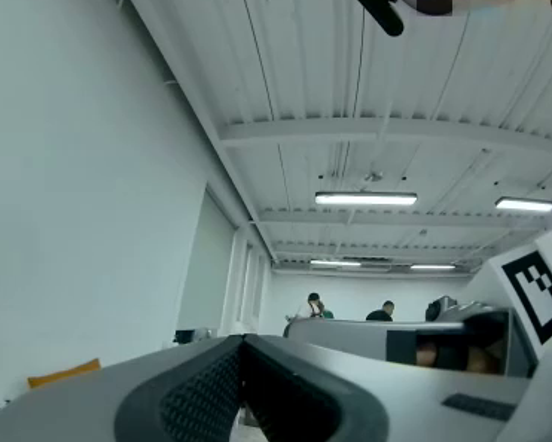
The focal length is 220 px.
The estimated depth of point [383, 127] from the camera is 1.71 m.
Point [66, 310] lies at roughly 0.70 m from the camera.
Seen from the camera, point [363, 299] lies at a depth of 5.04 m.
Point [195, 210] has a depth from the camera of 1.99 m.
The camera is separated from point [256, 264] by 4.47 m.
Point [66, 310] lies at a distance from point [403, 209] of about 4.03 m.
